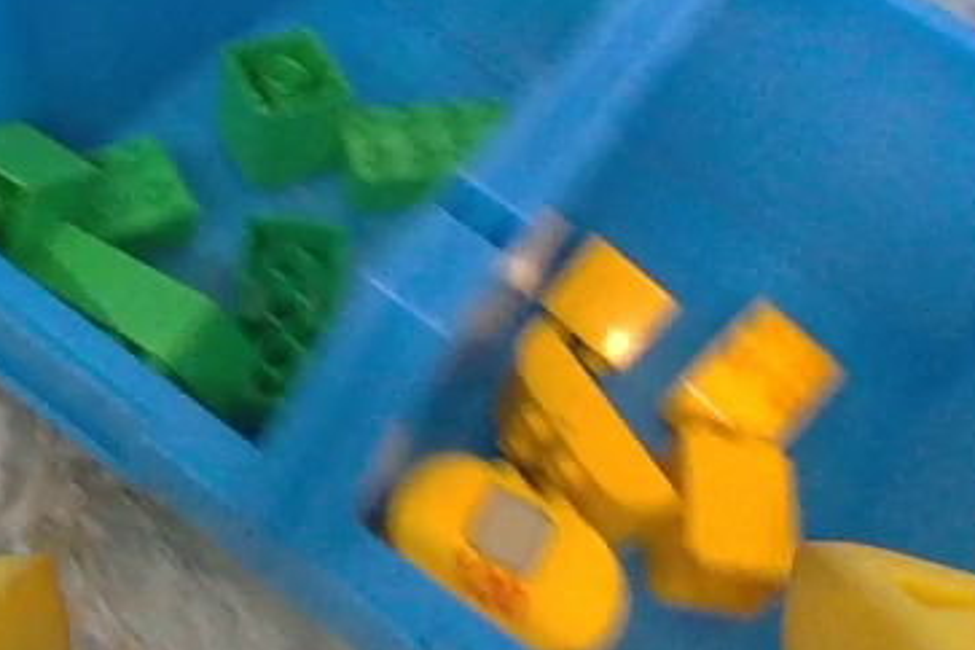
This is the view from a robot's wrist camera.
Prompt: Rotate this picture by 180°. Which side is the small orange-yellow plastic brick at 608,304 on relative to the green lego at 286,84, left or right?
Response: left

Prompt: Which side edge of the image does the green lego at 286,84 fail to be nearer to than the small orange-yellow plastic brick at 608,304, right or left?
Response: right

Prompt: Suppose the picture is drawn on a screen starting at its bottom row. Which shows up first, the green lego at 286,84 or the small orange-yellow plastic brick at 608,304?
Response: the small orange-yellow plastic brick

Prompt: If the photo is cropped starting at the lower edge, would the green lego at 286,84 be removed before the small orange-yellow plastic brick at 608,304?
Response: no

